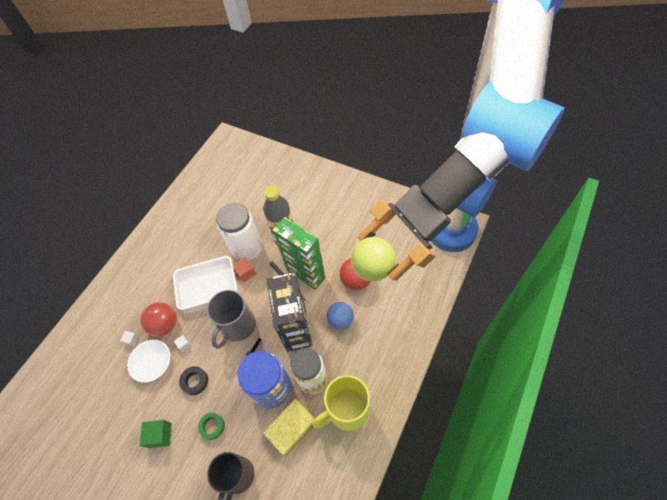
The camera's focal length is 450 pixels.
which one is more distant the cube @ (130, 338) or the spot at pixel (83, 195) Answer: The farther one is the spot at pixel (83, 195).
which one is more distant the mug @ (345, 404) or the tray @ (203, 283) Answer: The farther one is the tray.
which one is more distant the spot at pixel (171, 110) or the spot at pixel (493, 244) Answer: The farther one is the spot at pixel (171, 110).
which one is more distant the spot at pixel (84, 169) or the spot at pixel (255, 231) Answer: The farther one is the spot at pixel (84, 169).
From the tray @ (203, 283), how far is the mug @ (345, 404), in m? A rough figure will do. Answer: Around 0.4 m.
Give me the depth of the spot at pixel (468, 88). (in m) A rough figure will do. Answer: Somewhere near 2.5 m.
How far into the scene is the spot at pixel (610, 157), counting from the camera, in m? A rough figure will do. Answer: About 2.2 m.
